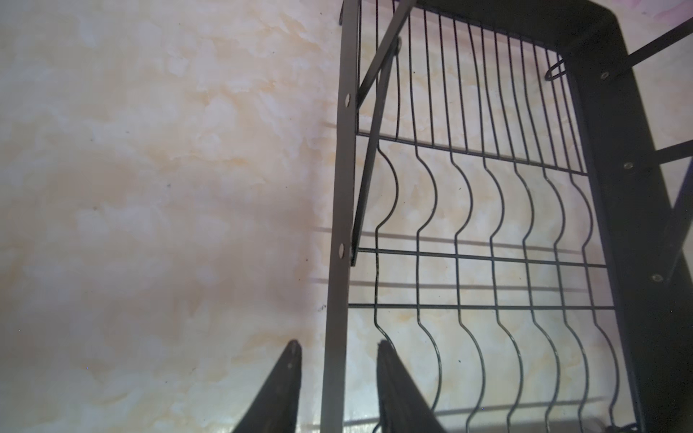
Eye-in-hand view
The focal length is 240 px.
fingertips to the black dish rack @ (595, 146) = 33 centimetres.
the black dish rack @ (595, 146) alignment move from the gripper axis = Right: 27 centimetres; up: 4 centimetres.
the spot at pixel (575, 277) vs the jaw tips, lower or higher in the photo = Higher.
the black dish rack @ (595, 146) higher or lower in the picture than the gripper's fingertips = Higher.
